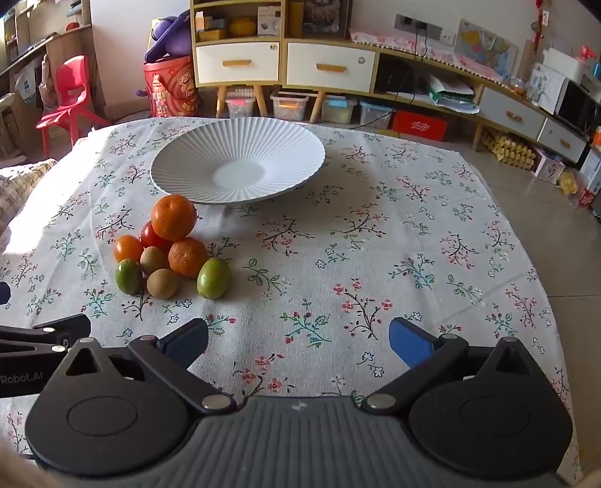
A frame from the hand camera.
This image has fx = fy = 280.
### Can you tell how far the spot at pixel (226, 307) is from the camera (m)?
0.221

### Tell me the distance between the camera and the spot at pixel (416, 249). Report lengths in m.
0.281

### Report the depth value at the spot at pixel (192, 208). Report lengths in m.
0.228

### Of the two, the spot at pixel (440, 140) and the spot at pixel (260, 166), which is closest to the camera?
spot at pixel (260, 166)

### Depth estimate for the spot at pixel (389, 206), please. Report lengths in m.
0.326

### How far is the spot at pixel (389, 206) away from the spot at pixel (440, 140) (m)?
1.179

